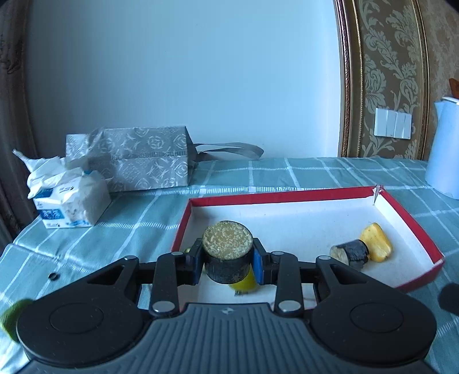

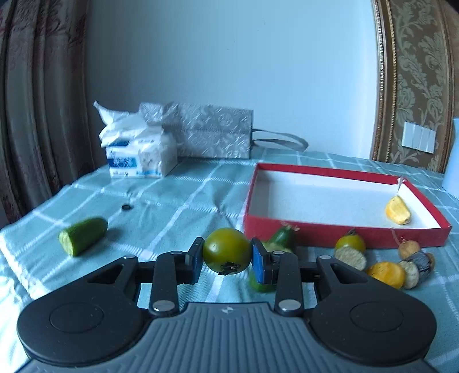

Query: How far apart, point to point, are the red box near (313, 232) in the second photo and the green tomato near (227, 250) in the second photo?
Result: Approximately 129 mm.
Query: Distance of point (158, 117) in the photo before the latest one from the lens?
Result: Approximately 662 mm.
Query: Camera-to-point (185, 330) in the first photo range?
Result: Approximately 50 mm.
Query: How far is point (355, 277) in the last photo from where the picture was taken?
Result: Approximately 74 mm.
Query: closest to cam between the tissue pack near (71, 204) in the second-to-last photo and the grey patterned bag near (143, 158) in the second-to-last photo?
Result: The tissue pack.
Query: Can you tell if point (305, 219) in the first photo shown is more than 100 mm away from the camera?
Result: Yes.
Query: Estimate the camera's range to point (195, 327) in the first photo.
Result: Approximately 51 mm.
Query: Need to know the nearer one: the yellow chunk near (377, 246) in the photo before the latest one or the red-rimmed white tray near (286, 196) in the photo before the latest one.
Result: The yellow chunk.
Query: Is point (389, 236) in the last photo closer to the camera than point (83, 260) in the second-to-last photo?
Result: Yes.
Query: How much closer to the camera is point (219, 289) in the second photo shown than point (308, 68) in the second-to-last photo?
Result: 376 mm.
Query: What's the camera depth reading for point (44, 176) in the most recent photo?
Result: Approximately 603 mm.
